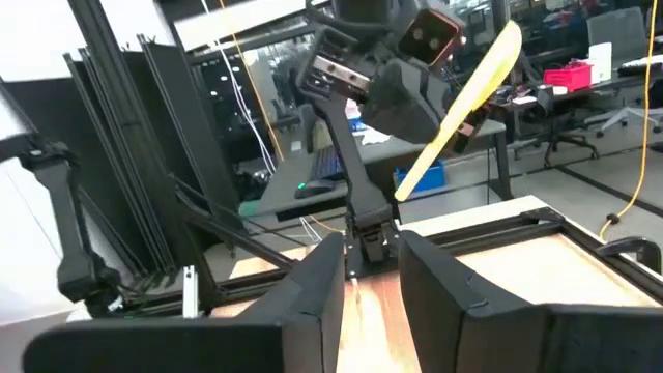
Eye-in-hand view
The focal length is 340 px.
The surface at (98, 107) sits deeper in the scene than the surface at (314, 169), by 1.24 m.
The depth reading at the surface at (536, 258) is 0.60 m.
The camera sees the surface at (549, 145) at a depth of 3.31 m.
